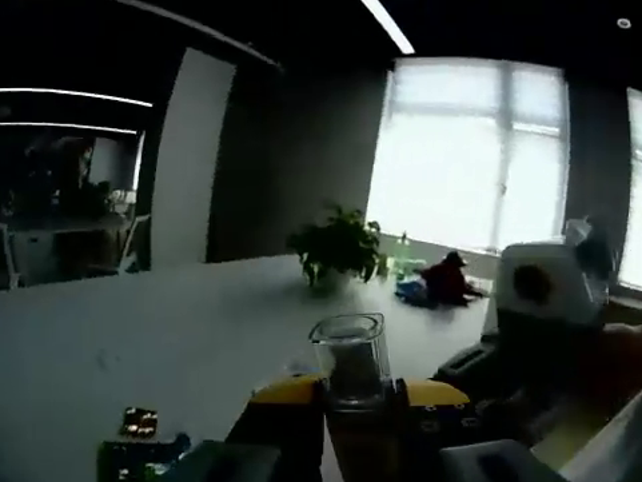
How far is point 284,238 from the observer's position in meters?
3.222

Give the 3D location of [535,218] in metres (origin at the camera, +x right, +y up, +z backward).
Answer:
(1.757, 0.206, -1.839)

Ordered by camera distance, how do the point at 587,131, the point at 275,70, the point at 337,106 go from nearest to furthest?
the point at 587,131 < the point at 337,106 < the point at 275,70

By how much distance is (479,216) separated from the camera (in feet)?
6.989

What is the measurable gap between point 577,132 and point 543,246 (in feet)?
8.356

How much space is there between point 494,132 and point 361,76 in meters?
1.496

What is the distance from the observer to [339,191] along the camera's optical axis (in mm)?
2833

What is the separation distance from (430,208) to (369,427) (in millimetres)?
2496

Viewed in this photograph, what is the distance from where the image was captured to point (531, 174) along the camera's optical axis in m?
1.828

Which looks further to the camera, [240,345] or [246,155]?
[246,155]

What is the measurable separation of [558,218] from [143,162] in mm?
4021

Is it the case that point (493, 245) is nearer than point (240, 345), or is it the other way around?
point (240, 345)

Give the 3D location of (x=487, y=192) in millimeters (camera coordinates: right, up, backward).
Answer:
(1398, 423, -2074)

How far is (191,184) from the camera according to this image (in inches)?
108.40

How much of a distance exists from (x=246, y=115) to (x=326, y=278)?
3.239m

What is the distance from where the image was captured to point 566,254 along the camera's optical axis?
0.381 ft

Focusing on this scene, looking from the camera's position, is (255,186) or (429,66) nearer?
(429,66)

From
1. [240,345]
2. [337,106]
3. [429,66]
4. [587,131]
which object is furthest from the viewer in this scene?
[337,106]

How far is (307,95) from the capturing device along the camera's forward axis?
118.42 inches

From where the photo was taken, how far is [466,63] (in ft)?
6.673

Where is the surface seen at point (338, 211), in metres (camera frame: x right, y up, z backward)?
(0.072, 0.123, -1.181)

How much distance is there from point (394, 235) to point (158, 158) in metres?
2.411

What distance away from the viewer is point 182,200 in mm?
2703
